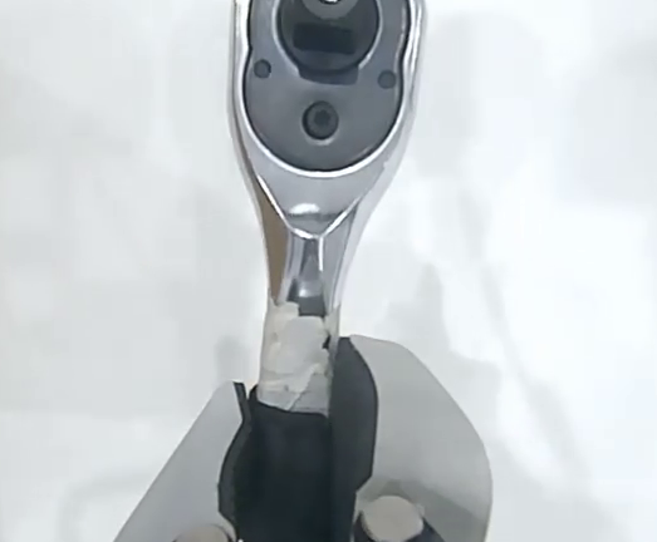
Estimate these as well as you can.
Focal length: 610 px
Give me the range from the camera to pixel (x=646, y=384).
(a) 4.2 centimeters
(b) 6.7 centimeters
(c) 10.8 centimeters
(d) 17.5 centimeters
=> (d) 17.5 centimeters
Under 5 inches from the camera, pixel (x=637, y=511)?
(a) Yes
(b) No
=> (b) No
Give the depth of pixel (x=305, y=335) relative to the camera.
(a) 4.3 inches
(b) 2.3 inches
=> (a) 4.3 inches
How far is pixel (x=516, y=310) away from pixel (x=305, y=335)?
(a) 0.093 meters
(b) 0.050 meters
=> (a) 0.093 meters
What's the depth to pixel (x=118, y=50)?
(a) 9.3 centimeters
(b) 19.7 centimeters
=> (b) 19.7 centimeters
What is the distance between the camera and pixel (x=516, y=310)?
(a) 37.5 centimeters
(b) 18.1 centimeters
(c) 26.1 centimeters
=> (b) 18.1 centimeters
